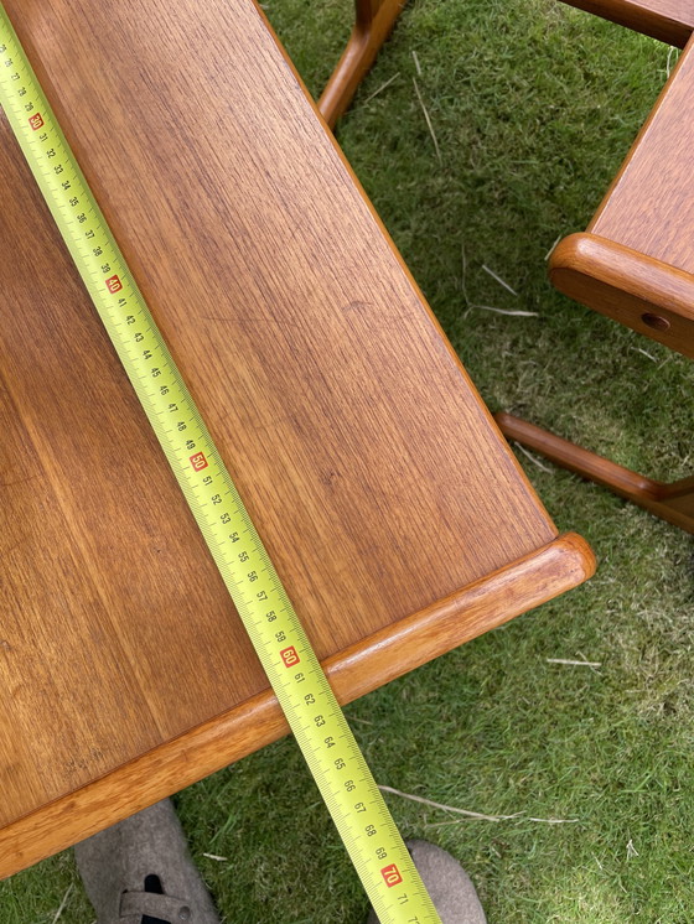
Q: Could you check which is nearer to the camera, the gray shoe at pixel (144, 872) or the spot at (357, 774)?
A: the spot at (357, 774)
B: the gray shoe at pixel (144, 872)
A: A: the spot at (357, 774)
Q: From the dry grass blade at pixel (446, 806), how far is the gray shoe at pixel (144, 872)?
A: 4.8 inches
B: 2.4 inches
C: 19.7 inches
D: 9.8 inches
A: D: 9.8 inches
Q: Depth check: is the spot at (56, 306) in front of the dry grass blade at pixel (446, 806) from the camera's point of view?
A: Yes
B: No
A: A: Yes
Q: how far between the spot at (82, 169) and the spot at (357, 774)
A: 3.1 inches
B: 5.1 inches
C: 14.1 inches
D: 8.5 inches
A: C: 14.1 inches
